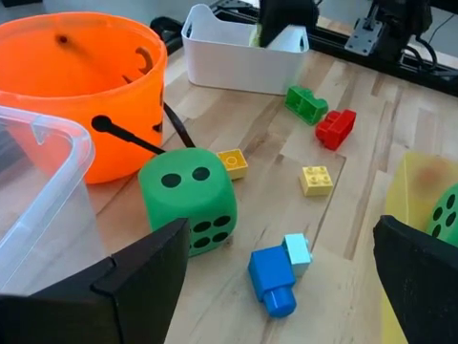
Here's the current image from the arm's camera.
Measured end to end, the blue brick located at (271,272) is approximately 60mm.
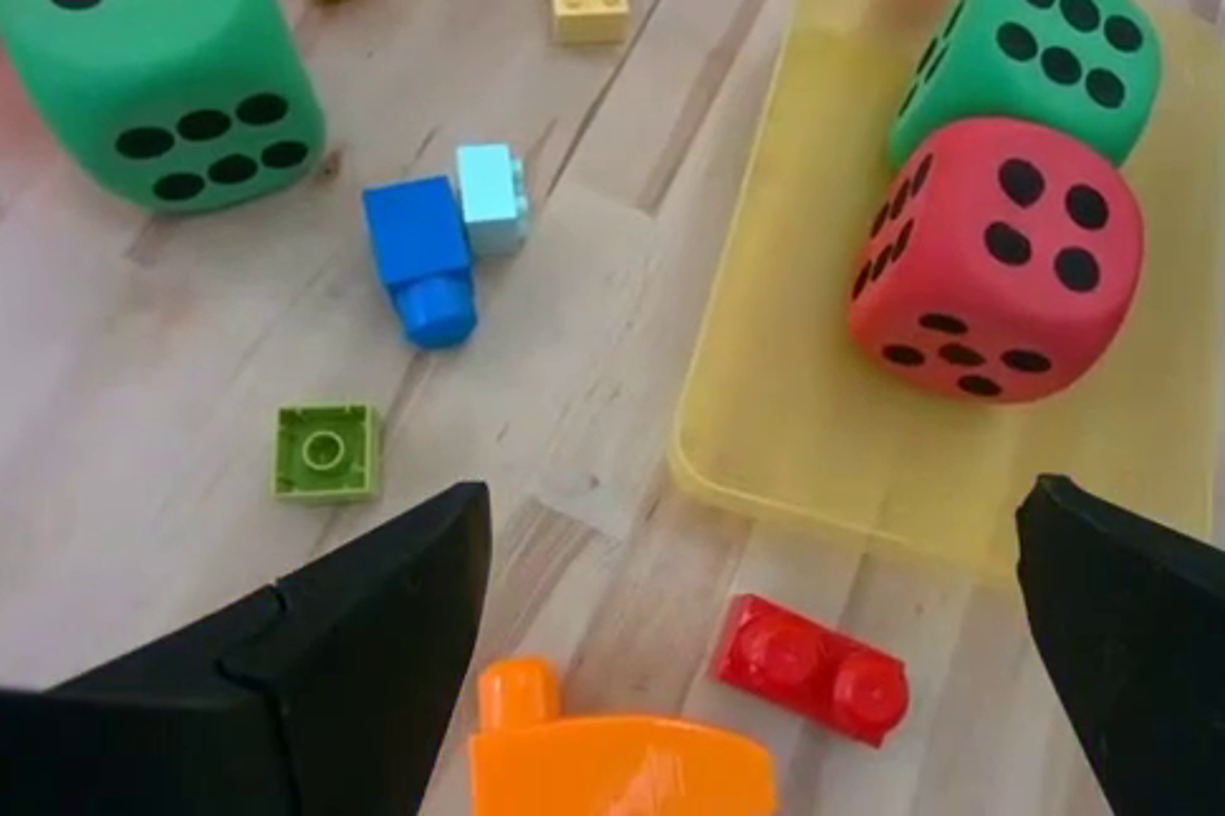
Measured end to end, the small blue brick located at (410,210) is approximately 61mm.
